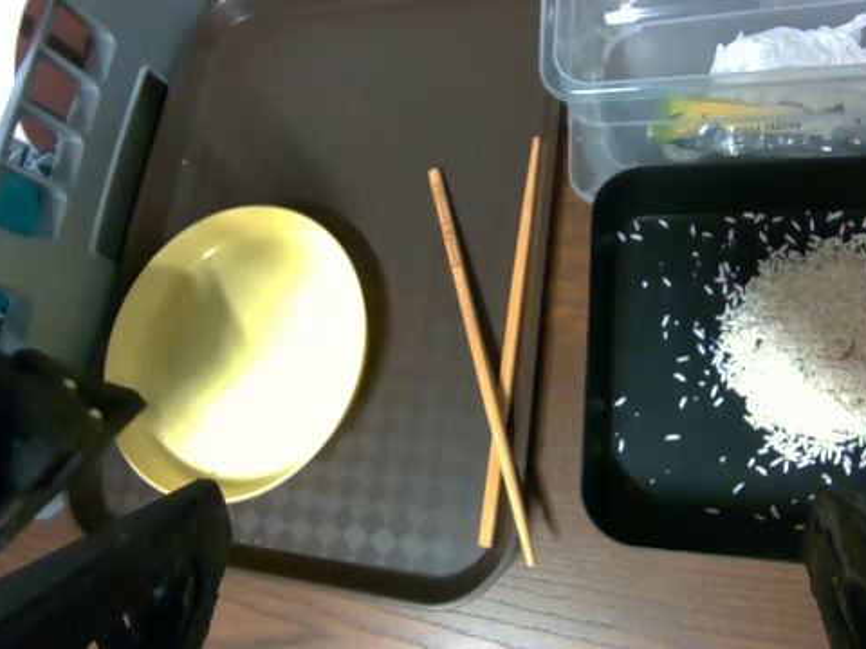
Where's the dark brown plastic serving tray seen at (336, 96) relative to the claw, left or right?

Left

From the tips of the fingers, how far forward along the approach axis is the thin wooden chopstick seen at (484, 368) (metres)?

0.215 metres

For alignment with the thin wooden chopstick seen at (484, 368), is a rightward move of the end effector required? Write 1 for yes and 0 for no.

0

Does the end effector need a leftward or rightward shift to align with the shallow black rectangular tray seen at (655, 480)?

Right

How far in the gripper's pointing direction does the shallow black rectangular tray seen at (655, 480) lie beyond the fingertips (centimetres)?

16.6 centimetres

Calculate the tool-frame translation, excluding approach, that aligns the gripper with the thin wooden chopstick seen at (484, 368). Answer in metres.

Left: 0.015 metres; down: 0.089 metres

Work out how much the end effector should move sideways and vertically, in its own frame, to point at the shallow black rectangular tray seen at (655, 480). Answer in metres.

Right: 0.074 metres; down: 0.126 metres

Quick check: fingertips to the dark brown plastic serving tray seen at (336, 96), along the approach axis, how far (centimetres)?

36.9 centimetres

